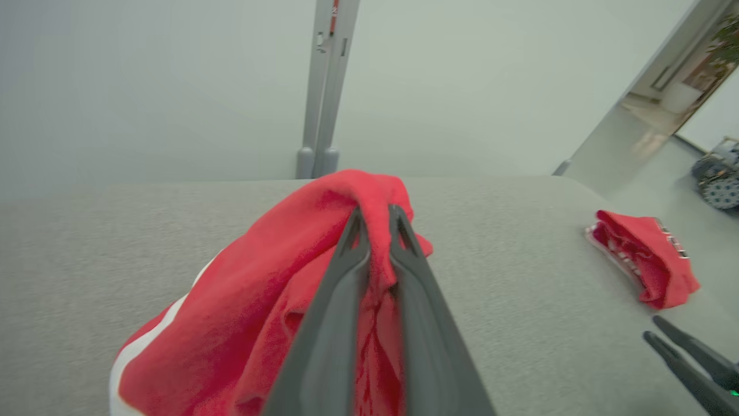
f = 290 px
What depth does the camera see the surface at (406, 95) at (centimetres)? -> 67.5 centimetres
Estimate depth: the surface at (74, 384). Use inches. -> 7.7 inches
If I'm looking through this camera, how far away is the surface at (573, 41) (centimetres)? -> 70.0 centimetres
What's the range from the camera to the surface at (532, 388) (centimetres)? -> 27.7 centimetres
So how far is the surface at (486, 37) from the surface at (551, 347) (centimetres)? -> 63.5 centimetres
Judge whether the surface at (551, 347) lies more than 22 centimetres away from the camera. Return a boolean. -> True
